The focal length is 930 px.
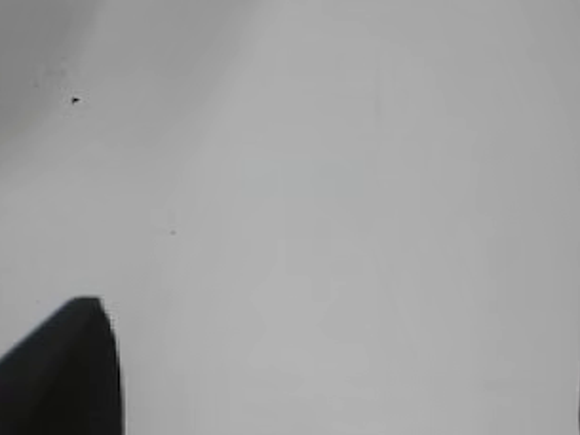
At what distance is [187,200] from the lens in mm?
402

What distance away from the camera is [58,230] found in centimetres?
39.6

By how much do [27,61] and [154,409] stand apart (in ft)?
0.619

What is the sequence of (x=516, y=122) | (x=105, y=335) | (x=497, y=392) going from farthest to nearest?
(x=516, y=122), (x=497, y=392), (x=105, y=335)

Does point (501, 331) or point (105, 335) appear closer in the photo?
point (105, 335)

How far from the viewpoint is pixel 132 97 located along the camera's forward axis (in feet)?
1.424

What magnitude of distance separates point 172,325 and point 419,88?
15.9 centimetres

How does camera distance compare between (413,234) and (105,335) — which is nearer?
(105,335)

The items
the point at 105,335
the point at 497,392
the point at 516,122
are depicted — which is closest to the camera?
the point at 105,335

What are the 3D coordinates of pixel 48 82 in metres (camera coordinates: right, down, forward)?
(-0.111, -0.063, 0.441)

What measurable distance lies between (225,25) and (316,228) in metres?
0.127

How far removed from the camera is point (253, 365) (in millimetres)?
358

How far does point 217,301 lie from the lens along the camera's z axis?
374mm

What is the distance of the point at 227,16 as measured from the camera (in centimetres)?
46.1

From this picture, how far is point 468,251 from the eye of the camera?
381 mm

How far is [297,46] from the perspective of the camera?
1.470 feet

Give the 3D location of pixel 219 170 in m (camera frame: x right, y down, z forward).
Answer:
(-0.030, -0.021, 0.410)

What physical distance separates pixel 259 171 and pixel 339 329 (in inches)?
3.29

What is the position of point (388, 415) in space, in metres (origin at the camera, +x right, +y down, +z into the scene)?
(0.036, 0.072, 0.344)

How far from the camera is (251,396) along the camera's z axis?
0.351 meters

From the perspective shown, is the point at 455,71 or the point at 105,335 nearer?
the point at 105,335

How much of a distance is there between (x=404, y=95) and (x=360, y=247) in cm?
8.5

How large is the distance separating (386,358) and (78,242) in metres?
0.135
